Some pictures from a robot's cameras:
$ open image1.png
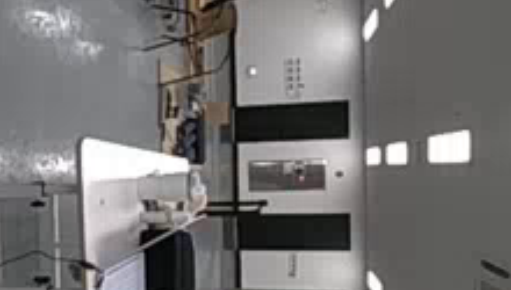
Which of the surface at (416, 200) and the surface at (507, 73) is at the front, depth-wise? surface at (507, 73)
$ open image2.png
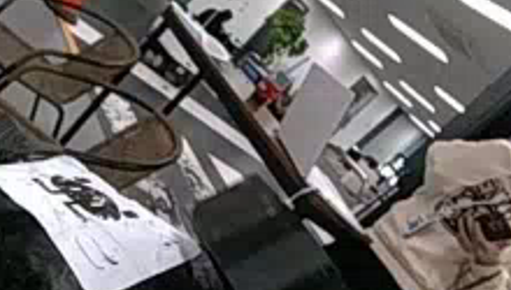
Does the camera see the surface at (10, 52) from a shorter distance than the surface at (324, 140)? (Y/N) N.
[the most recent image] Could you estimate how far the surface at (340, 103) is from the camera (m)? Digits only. 1.29
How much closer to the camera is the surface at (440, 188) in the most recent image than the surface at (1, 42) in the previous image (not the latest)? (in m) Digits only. 0.39
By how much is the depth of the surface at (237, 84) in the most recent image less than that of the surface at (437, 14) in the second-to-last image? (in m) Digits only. 3.95
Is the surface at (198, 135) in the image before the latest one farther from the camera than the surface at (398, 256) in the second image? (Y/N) Y.
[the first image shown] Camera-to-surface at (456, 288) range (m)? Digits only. 5.12
